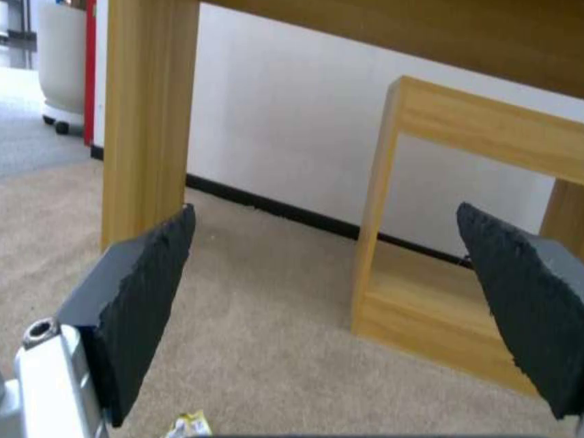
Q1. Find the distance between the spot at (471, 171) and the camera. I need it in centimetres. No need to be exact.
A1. 118 cm

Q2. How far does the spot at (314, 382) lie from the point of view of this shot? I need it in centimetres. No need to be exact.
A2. 60 cm

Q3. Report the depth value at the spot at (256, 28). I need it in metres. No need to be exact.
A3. 1.26 m

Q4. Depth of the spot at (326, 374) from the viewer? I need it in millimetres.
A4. 626 mm

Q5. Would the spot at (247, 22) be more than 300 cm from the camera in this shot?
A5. No

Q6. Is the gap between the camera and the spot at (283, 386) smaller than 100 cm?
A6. Yes

